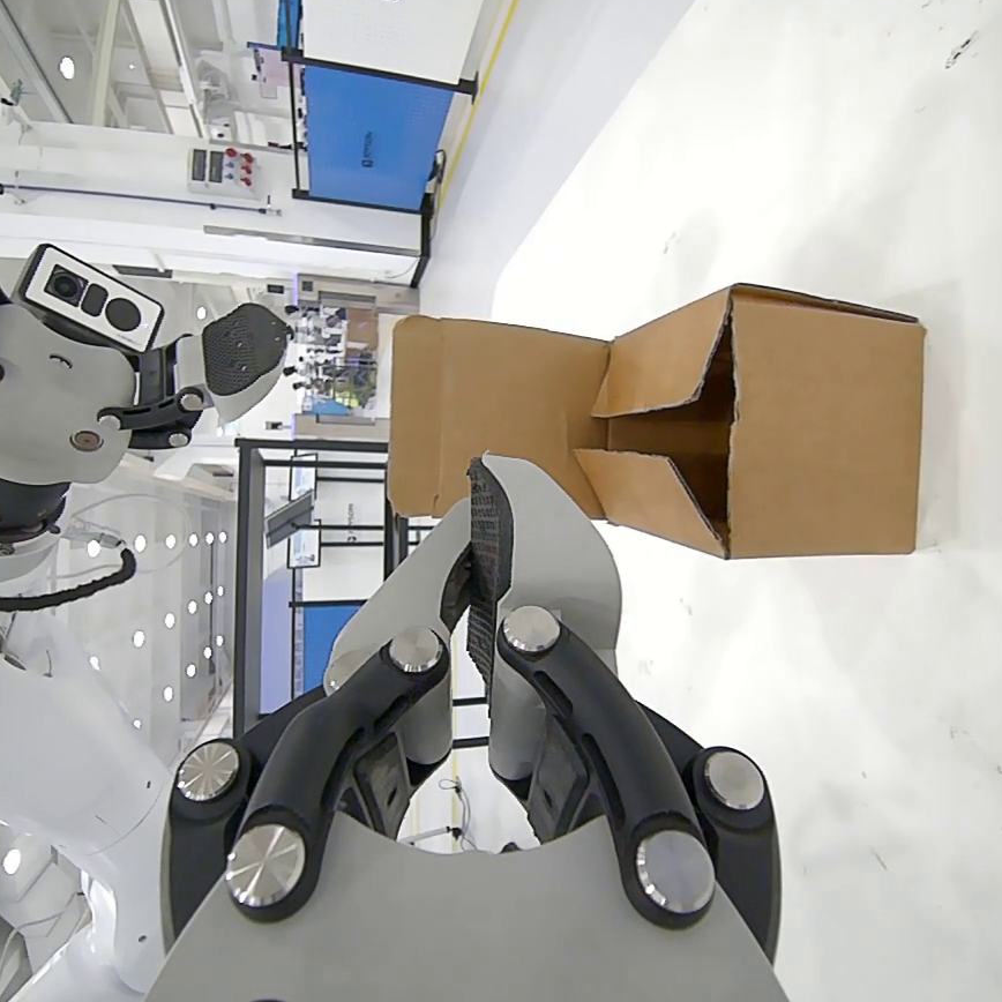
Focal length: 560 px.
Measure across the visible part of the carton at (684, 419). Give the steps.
Real size: about 20.0 cm
Edge pixels: (391, 409), (920, 427)
Apparent size = sqrt((920 - 391)^2 + (427 - 409)^2) = 529 px
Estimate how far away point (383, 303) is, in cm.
484.4
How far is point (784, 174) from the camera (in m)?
0.24
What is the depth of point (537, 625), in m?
0.08
